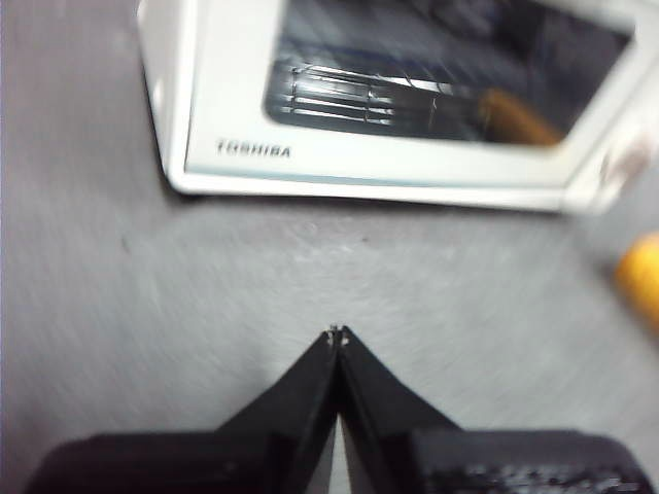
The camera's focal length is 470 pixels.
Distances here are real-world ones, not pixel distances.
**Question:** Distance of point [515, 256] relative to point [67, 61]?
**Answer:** 35.9 centimeters

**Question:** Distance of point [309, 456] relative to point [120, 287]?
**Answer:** 17.0 centimeters

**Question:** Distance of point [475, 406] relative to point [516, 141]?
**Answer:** 17.2 centimeters

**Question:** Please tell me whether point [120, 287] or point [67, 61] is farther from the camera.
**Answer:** point [67, 61]

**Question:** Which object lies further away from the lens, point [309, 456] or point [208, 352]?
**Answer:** point [208, 352]

